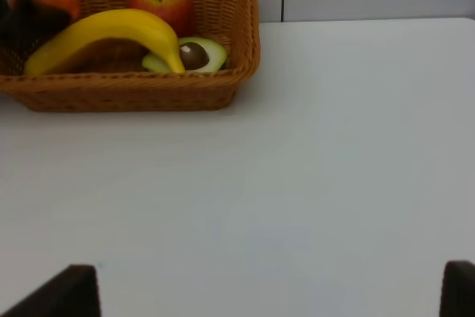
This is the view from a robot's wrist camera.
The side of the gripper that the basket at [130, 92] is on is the left.
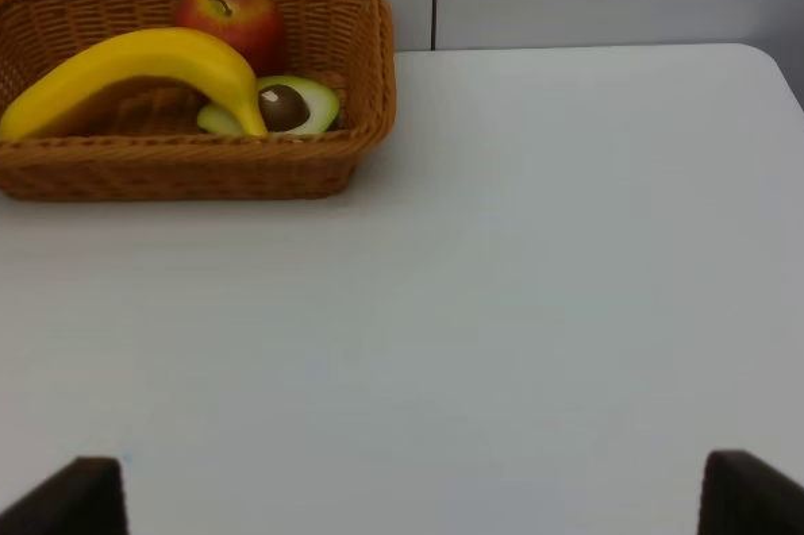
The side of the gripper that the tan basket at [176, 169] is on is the left.
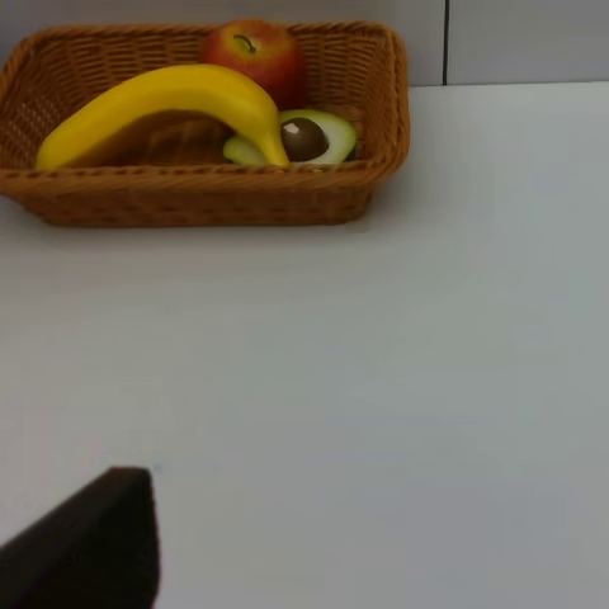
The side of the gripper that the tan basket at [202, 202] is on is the left.
